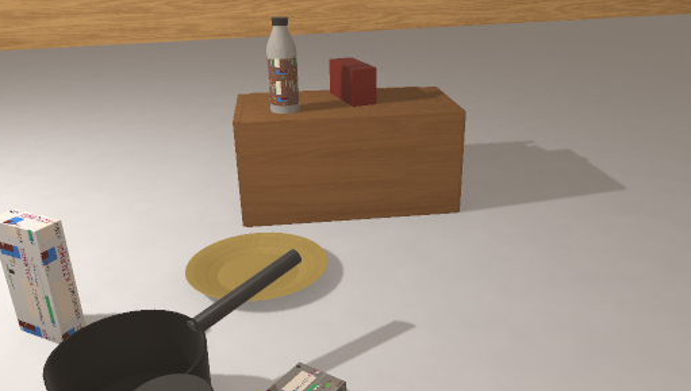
Taking depth into account, the plate at <252, 257> and the pot at <130, 363> are 330 millimetres apart.
From where the picture was taken, the block at <353, 81> is about 1177 millimetres away.
In this image, the depth of the plate at <252, 257> is roughly 1056 millimetres.
Measured in 3D, the distance from the bottle at <283, 68> to the block at <353, 81> is 143 millimetres.
Of the bottle at <283, 68> and the pot at <130, 363>, the camera is closer to the pot.
Pixel <661, 184> appears at a camera distance of 1346 millimetres.
In camera coordinates, pixel <80, 278> has a depth of 1012 millimetres.
